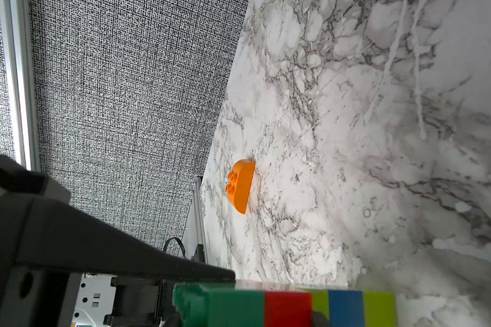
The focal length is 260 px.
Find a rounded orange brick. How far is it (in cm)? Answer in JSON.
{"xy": [240, 187], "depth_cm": 31.6}
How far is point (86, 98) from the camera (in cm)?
57.2
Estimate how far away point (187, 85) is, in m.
0.59
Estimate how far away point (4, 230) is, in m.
0.08
